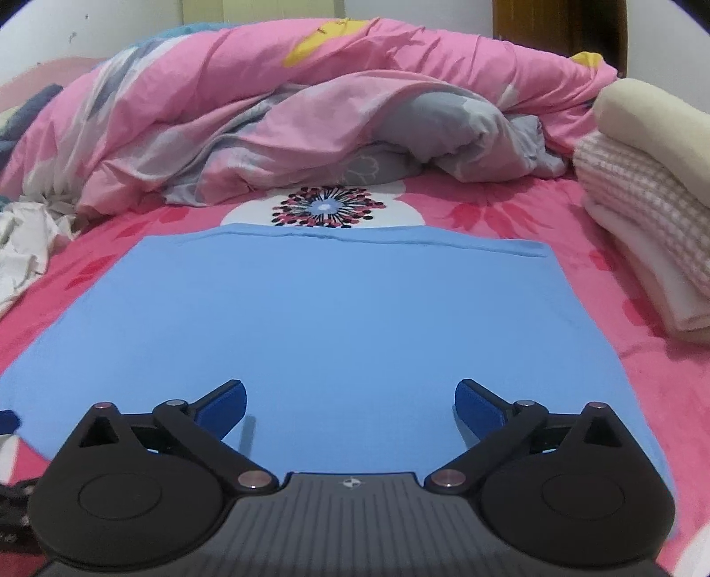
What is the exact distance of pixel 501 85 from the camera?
412 mm

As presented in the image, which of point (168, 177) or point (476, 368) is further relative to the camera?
point (168, 177)

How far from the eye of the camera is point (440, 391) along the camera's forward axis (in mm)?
180

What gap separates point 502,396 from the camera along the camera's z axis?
0.564ft

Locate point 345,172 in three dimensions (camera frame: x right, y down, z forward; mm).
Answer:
(-8, -183, 437)

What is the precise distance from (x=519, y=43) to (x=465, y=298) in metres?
2.057

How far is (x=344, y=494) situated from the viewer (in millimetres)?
55

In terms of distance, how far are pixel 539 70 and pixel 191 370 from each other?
64.7 centimetres

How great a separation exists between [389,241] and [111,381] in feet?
0.883

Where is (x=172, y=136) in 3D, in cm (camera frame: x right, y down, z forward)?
(-26.7, -25.0, 39.6)

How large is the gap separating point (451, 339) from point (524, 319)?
0.210 ft

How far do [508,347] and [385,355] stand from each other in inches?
3.27

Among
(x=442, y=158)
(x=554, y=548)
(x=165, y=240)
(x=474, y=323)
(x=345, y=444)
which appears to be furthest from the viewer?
(x=442, y=158)

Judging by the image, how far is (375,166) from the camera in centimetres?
43.8

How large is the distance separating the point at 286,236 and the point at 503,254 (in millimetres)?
218

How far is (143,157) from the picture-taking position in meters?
0.404

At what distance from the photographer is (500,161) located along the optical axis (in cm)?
37.7

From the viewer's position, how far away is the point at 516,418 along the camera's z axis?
3.24 inches

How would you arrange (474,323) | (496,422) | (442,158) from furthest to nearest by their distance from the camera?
(442,158) → (474,323) → (496,422)

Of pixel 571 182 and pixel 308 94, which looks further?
pixel 571 182

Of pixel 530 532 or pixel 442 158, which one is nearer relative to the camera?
pixel 530 532

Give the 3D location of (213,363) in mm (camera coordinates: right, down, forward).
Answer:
(-92, 40, 204)

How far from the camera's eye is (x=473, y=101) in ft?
1.065
